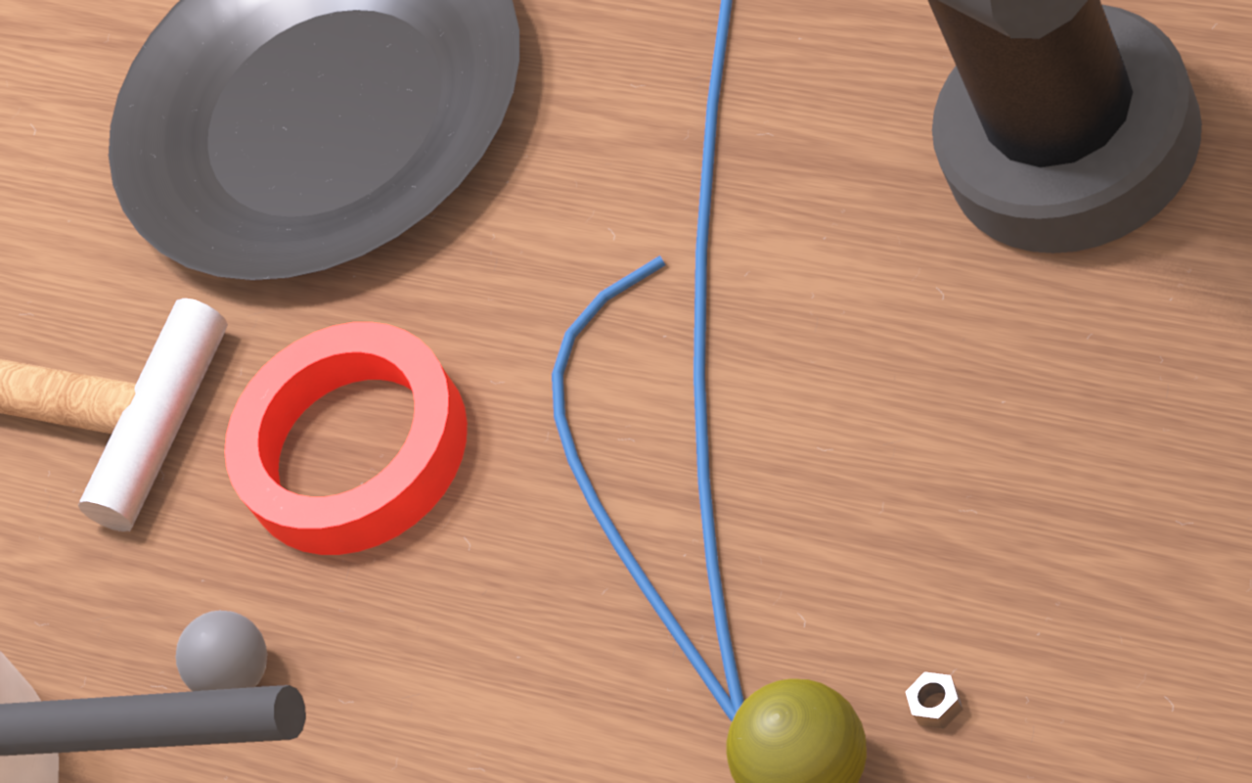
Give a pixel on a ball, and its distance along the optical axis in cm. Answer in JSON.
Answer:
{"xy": [221, 652], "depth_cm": 170.1}

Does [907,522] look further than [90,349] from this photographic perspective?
No

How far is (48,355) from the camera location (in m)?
1.873

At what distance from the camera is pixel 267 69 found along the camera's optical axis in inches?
75.59

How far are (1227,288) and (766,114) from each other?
0.811 feet

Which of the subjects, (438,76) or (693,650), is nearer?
(693,650)

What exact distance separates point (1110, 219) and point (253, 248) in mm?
415

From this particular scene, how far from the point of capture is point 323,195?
186.5 cm

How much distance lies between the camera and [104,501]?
5.845ft

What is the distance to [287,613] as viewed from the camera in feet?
5.731

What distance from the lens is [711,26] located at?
72.71 inches

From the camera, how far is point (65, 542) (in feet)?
5.937

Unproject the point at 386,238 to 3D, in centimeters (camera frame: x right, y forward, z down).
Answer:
(-11.0, 181.7, -7.1)

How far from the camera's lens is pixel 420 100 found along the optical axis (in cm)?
187.7

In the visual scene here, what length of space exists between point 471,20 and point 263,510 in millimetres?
279

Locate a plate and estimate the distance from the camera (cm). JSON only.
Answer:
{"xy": [304, 125], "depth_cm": 189.2}

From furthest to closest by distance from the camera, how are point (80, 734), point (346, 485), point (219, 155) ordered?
point (219, 155), point (346, 485), point (80, 734)

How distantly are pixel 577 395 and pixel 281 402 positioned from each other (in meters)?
0.139

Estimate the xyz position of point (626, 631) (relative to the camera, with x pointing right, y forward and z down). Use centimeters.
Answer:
(0.0, 168.3, 10.3)
